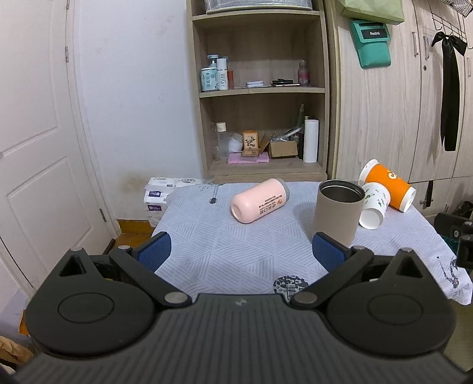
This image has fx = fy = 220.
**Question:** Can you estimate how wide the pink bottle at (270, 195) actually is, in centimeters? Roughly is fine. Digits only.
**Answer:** 6

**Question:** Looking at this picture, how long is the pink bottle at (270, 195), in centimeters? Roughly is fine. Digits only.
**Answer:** 12

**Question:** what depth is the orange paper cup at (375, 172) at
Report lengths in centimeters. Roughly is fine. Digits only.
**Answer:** 44

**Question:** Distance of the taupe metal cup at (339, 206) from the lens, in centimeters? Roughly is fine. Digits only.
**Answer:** 29

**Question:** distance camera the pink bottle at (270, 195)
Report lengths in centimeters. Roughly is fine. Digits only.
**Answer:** 42

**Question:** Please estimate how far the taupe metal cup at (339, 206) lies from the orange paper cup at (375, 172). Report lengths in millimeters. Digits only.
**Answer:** 243

